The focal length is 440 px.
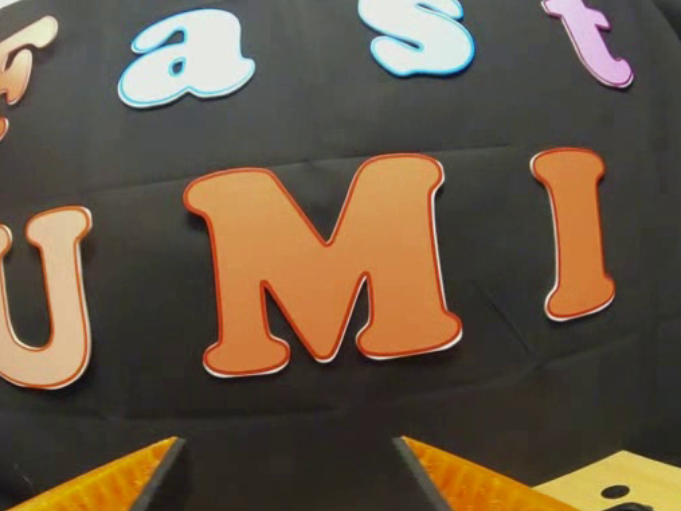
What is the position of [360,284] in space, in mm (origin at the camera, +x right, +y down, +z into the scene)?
(28, 44, 578)

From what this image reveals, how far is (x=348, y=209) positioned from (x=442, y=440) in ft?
1.40

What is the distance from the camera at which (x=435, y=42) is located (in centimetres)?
63.8

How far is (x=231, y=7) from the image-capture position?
2.116 feet

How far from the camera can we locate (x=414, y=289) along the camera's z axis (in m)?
0.58

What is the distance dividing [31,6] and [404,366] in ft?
3.75

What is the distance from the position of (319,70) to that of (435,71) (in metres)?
0.19

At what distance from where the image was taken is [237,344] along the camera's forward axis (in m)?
0.57

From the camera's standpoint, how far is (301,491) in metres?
0.59

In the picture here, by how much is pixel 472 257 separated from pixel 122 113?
60.2cm

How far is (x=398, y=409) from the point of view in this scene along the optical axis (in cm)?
59.5

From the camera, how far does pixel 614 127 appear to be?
64.1 centimetres

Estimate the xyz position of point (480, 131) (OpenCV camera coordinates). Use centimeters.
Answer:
(21.9, -21.5, 61.6)

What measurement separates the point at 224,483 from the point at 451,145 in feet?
2.26

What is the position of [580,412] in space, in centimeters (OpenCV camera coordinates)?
(43.3, 30.7, 62.9)

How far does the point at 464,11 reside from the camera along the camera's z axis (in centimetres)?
64.0

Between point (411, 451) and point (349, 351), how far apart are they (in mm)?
454

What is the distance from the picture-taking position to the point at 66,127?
59.8cm
